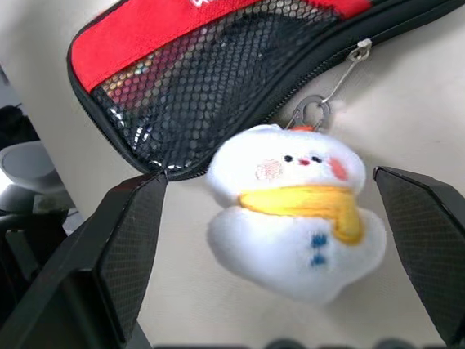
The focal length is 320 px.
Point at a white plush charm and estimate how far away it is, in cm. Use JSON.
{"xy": [292, 232], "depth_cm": 8.0}
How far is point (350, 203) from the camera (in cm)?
8.8
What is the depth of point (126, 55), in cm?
15.3
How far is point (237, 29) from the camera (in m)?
0.139
